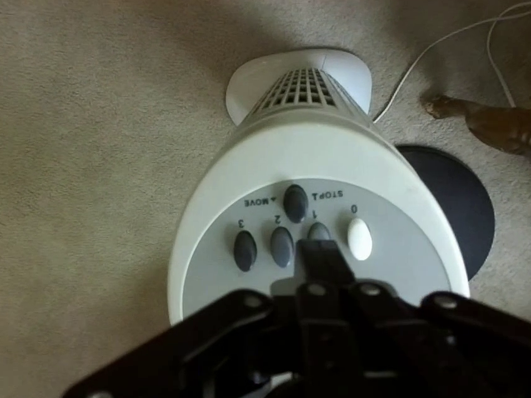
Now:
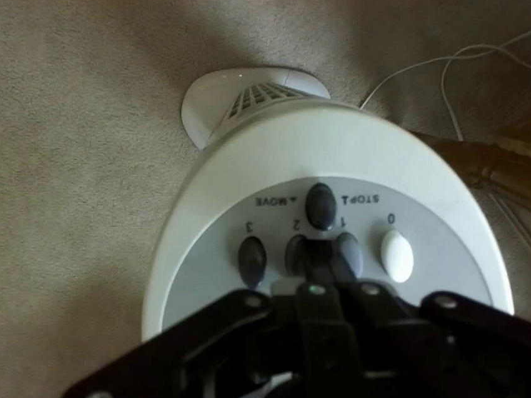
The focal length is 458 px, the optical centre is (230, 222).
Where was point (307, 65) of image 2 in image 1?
[345, 42]
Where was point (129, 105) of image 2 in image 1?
[177, 98]
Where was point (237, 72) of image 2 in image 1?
[277, 57]
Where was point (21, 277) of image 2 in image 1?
[94, 264]
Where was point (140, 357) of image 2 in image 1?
on the gripper
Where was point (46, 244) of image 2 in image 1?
[113, 233]
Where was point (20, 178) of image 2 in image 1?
[86, 174]
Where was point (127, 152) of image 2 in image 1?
[178, 143]
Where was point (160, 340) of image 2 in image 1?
on the gripper
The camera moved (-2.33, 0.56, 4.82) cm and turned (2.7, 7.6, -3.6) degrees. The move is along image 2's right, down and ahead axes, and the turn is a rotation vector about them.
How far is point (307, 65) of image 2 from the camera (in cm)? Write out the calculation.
Same point in image 1: (345, 42)
Lens distortion: small
With the camera's turn undone = (345, 42) rotated by (-2.7, -7.6, 3.6) degrees = (291, 76)
Shift in x = 291 - 307 = -16 px
Pixels from centre = 291 - 230 = 61 px
Depth = (focal length * move right - pixels from centre * move ahead) / shift = (458 * (-2.33) - 61 * 4.82) / (-16) = (-1067.14 - 294.02) / (-16) = -1361.16 / (-16) = 85.1 cm
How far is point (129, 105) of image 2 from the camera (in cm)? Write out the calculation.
Same point in image 1: (177, 98)
Lens distortion: small
With the camera's turn undone = (177, 98) rotated by (-2.7, -7.6, 3.6) degrees = (123, 113)
Shift in y = 113 - 105 = 8 px, too small to triangulate
Estimated depth ≈ 87.0 cm
